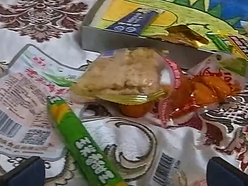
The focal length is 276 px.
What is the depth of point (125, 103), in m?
0.23
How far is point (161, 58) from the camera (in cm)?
25.1
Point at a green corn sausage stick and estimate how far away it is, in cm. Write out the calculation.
Position in the image: (99, 165)
Edge pixels: (84, 177), (109, 161)
Size in pixels = √((109 − 84)² + (177 − 161)²) = 30 px
Real size ≈ 1.9 cm
Depth = focal length × real size ÷ size in pixels = 276 × 1.9 ÷ 30 = 17.5 cm
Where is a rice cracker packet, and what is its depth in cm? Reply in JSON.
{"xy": [119, 73], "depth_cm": 25.4}
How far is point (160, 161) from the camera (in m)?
0.19
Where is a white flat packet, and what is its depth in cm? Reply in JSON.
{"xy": [11, 106], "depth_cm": 22.2}
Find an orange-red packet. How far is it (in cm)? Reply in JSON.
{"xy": [201, 95], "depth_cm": 26.2}
